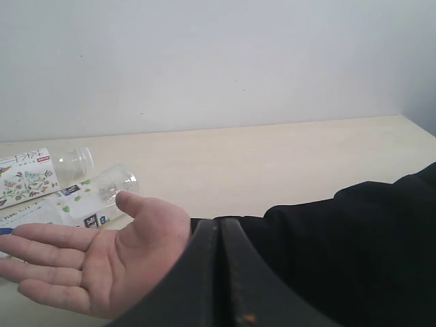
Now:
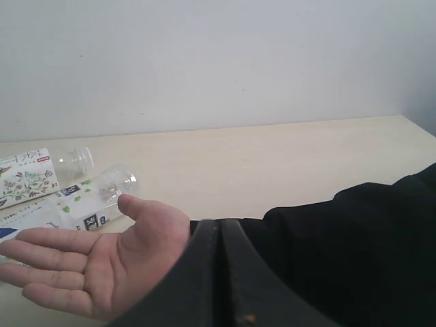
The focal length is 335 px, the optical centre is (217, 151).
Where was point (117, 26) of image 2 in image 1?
[117, 26]
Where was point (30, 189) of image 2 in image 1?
[30, 189]
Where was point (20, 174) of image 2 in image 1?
[20, 173]
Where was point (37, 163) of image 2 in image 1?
[37, 163]
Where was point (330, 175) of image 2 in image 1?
[329, 175]
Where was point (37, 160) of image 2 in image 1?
[37, 160]
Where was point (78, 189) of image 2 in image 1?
[78, 188]
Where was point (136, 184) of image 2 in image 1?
[136, 184]
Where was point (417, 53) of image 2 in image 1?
[417, 53]
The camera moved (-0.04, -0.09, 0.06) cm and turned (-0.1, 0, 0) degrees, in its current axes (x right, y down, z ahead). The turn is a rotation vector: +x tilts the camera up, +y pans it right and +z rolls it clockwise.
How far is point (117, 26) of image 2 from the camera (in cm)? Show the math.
Match in image 1: (117, 26)
Lens distortion: small
With the camera's turn undone = (117, 26) rotated by (0.1, 0, 0) degrees = (117, 25)
Shift in y = 25 - 26 = -1 px, too small to triangulate
Depth ≈ 50.9 cm
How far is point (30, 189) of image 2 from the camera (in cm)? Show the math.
Match in image 1: (30, 189)
Lens distortion: small
With the camera's turn undone = (30, 189) rotated by (0.1, 0, 0) degrees = (30, 188)
Shift in y = 188 - 189 = -1 px, too small to triangulate
Depth ≈ 45.3 cm
